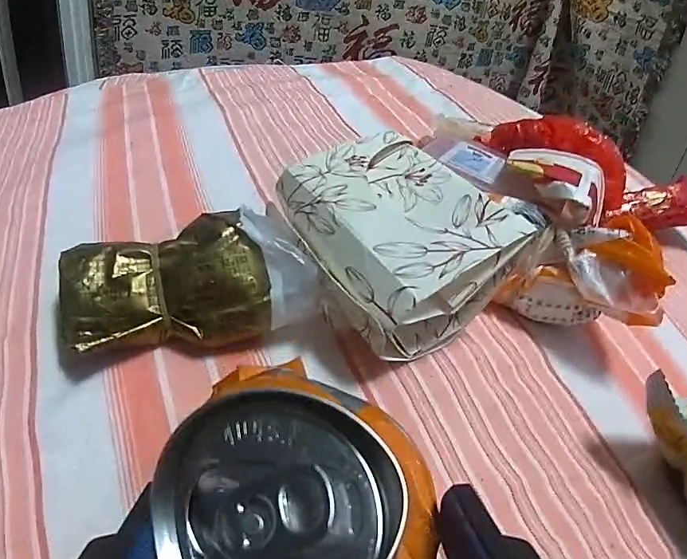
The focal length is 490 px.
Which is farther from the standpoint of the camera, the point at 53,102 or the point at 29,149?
the point at 53,102

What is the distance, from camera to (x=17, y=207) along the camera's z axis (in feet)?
0.71

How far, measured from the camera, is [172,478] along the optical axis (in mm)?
94

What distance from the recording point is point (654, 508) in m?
0.14

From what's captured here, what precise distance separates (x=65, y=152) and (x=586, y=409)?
312 mm

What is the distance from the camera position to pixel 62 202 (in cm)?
22.5

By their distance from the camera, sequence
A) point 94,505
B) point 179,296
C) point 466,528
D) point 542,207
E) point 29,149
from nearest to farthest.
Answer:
point 466,528 → point 94,505 → point 179,296 → point 542,207 → point 29,149

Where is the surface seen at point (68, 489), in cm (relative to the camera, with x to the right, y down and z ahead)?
(-8.3, 6.1, 12.0)

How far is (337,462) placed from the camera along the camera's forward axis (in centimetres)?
9.7

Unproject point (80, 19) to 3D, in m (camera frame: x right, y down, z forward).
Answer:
(-0.467, -0.508, 0.724)

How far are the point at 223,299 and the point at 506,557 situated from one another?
0.12 meters

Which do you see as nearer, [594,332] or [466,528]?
[466,528]

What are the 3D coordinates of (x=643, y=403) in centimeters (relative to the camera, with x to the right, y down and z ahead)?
(13.2, 4.8, 17.9)

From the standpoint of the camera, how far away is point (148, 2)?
0.77 meters

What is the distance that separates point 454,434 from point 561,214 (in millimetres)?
103

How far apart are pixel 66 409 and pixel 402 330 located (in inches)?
4.55

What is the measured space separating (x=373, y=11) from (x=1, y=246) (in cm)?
92.0

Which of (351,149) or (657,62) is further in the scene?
(657,62)

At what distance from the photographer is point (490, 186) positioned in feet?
0.74

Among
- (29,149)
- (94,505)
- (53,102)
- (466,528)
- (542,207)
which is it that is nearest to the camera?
(466,528)

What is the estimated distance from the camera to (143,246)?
0.17 meters

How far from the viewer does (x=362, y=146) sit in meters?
0.20

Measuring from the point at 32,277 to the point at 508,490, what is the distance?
0.21 m
